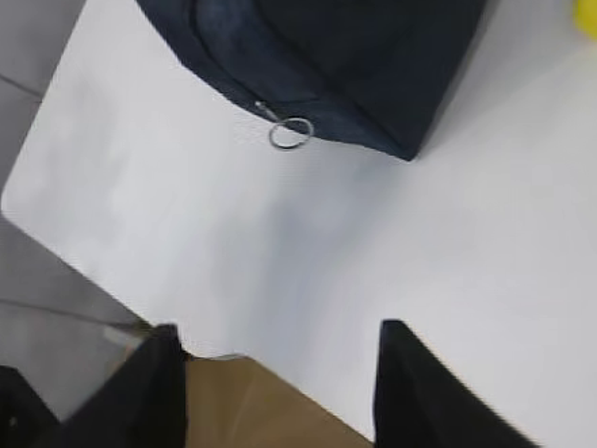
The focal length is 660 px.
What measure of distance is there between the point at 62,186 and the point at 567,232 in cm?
54.6

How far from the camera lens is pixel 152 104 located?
0.664 meters

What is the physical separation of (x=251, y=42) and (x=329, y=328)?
0.684 ft

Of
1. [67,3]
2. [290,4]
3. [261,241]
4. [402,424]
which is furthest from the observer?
[67,3]

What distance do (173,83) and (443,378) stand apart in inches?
23.36

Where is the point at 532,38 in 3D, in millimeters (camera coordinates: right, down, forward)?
(144, -114, 417)

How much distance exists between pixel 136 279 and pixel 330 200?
0.220m

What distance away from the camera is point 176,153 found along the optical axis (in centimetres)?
61.5

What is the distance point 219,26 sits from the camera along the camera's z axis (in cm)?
33.1

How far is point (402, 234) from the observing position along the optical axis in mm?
435

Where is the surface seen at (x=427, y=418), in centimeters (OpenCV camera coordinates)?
(1.7, 2.5, 8.6)

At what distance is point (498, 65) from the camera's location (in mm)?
427

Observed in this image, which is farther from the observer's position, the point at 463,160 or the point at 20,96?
the point at 20,96

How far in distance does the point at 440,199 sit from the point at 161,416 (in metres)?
0.347

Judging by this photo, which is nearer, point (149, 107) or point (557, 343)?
point (557, 343)

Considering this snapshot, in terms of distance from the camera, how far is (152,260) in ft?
1.952

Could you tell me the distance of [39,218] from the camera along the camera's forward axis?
2.437ft

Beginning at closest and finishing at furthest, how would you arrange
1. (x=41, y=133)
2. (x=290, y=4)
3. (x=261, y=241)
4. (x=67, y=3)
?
(x=290, y=4)
(x=261, y=241)
(x=41, y=133)
(x=67, y=3)

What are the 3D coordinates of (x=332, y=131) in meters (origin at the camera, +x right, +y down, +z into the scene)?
(0.022, -0.060, 0.432)

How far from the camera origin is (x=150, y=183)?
0.629 m

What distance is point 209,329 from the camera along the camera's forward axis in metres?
0.525

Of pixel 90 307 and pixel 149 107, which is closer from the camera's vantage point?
pixel 149 107

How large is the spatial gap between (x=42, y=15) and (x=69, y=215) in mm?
674
